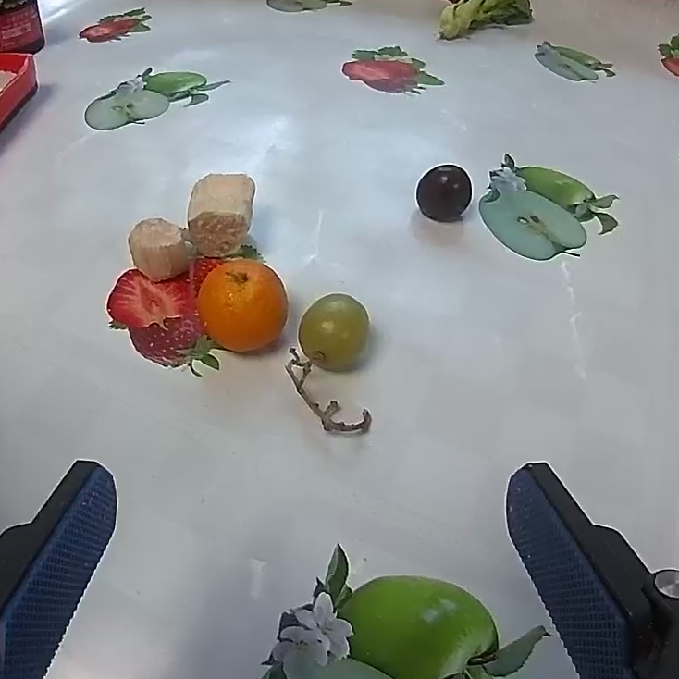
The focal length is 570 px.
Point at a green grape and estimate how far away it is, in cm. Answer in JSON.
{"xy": [337, 326], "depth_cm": 20.5}
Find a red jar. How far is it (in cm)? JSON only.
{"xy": [7, 17], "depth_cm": 39.6}
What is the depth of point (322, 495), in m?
0.181
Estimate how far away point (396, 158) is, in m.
0.314
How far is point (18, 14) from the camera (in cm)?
40.0
